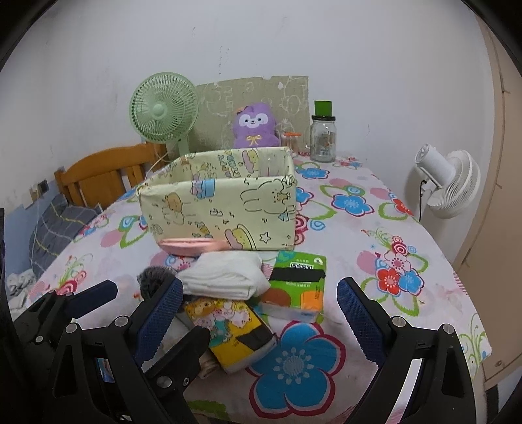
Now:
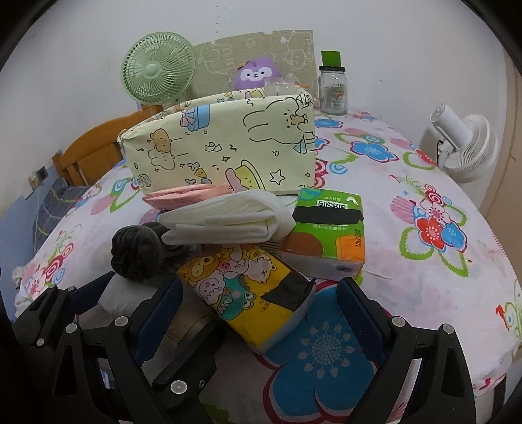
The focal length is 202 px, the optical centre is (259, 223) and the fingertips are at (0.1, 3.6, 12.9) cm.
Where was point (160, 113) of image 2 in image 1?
[167, 163]
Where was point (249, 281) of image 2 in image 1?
[231, 325]
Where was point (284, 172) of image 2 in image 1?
[271, 234]
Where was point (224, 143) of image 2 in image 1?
[225, 210]
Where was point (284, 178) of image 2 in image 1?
[270, 238]
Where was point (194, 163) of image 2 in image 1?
[200, 222]
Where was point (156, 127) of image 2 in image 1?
[170, 190]
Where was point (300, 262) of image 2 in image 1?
[274, 309]
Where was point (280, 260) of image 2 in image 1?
[255, 314]
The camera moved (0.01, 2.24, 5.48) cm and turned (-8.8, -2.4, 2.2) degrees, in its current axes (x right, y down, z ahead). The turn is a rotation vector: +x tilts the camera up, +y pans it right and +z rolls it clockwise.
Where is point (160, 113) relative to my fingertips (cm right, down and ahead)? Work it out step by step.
In image 1: (167, 163)
Lens distortion: too large to triangulate
Depth by eye: about 22.3 cm
Right of the camera: about -13.7 cm
Down from the camera: about -15.3 cm
Offset = (right, down, depth) - fingertips = (-13.7, -15.3, 22.3) - (0.1, 3.6, 12.9) = (-13.8, -18.9, 9.4) cm
Between the fingers? no
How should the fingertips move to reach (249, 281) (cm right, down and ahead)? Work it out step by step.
In image 1: (231, 325)
Lens distortion: too large to triangulate
Depth by eye: about 10.4 cm
Right of the camera = (x - centre x) * depth / focal length = (249 - 259) * 10.4 / 202 = -0.5 cm
Down from the camera = (y - centre y) * depth / focal length = (281 - 223) * 10.4 / 202 = 3.0 cm
Offset = (right, down, depth) - fingertips = (-0.5, 3.0, 10.4) - (0.1, 3.6, 12.9) = (-0.6, -0.6, -2.5) cm
Between the fingers? maybe
